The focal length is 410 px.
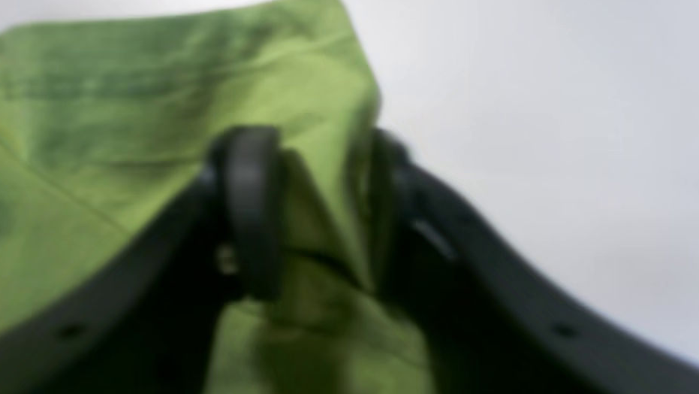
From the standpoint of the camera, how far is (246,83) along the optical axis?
11.8 cm

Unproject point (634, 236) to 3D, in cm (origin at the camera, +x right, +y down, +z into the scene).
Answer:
(7.5, 1.0, 11.3)

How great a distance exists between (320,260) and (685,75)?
0.109 m

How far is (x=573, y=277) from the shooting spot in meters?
0.114

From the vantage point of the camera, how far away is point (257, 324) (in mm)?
111

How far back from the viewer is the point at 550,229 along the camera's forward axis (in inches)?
4.53

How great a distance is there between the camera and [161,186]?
0.396ft

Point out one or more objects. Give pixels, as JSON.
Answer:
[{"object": "T-shirt", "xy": [155, 86]}]

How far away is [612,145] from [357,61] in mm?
73

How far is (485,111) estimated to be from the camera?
117mm

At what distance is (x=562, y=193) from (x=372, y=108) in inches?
2.22

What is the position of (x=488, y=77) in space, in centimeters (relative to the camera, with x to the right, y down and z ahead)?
(3.9, -3.4, 11.8)

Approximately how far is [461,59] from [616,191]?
54mm

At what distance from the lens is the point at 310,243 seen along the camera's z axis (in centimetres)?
11.0

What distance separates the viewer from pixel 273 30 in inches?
4.69
